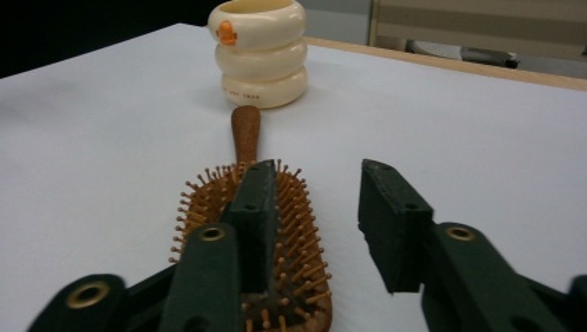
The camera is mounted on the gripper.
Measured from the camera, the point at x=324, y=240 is 198 millimeters away.
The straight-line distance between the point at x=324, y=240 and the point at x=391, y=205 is 128 millimeters.
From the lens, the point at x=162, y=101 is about 371 millimeters away.
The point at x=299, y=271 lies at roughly 148 millimeters from the camera.
